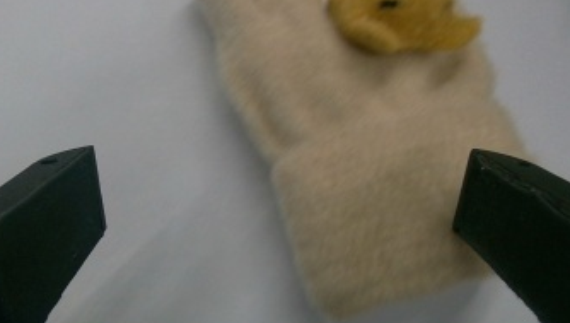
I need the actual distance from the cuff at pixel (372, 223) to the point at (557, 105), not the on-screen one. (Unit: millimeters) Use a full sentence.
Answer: The Euclidean distance from the cuff at pixel (372, 223) to the point at (557, 105) measures 155 mm.
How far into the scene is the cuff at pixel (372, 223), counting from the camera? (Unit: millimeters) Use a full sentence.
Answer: The range from the camera to the cuff at pixel (372, 223) is 100 mm.
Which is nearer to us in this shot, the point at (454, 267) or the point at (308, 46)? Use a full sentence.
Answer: When the point at (454, 267) and the point at (308, 46) are compared by distance to the camera, the closer is the point at (454, 267).
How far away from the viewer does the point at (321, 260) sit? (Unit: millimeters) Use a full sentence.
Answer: From where the picture was taken, the point at (321, 260) is about 98 mm away.
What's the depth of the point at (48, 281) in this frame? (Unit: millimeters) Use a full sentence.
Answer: Seen from the camera, the point at (48, 281) lies at a depth of 64 mm.
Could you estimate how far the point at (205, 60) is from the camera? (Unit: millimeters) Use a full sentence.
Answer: The point at (205, 60) lies at roughly 168 mm from the camera.
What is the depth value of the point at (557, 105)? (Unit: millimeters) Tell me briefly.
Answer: The point at (557, 105) sits 196 mm from the camera.
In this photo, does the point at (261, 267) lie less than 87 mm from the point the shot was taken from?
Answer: nope
